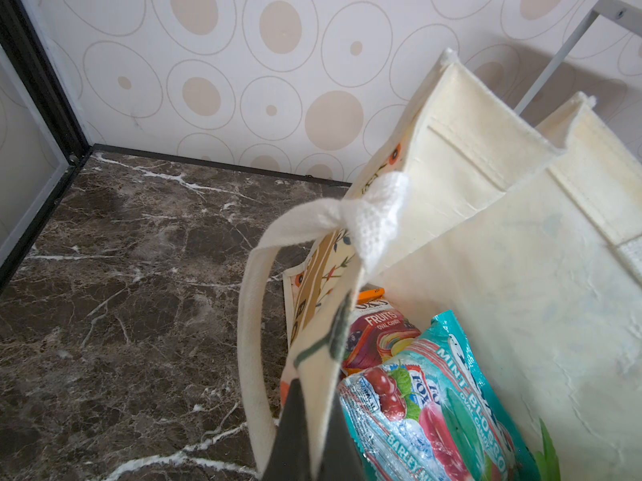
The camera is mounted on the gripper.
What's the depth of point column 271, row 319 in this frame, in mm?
Around 351 mm

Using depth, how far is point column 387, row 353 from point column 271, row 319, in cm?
Around 16.2 cm

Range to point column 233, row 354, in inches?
Around 12.5 in

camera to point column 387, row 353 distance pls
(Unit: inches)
Around 9.9 in

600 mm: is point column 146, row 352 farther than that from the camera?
No

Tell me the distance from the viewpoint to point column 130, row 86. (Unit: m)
Around 0.404 m

